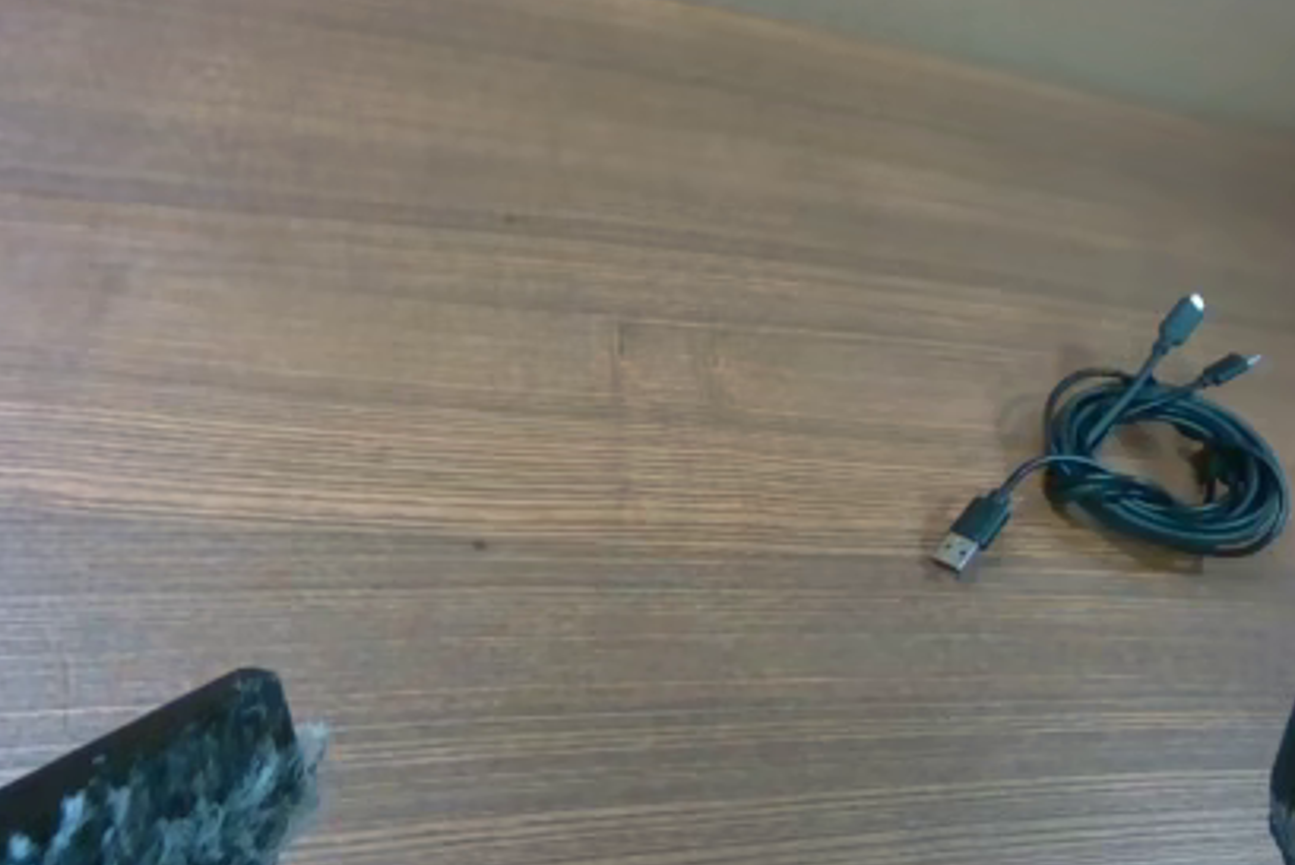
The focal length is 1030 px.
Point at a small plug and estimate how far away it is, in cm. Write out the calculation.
Position in the image: (983, 514)
Opposite edges: (945, 566), (1002, 495)
Size in the image = √((1002 - 945)² + (566 - 495)²) = 91 px
Real size ≈ 3.3 cm
Depth = focal length · real size / size in the image = 1030 · 3.3 / 91 = 37.4 cm
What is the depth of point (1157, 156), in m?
0.654
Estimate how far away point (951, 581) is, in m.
0.354
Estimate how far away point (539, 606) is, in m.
0.299
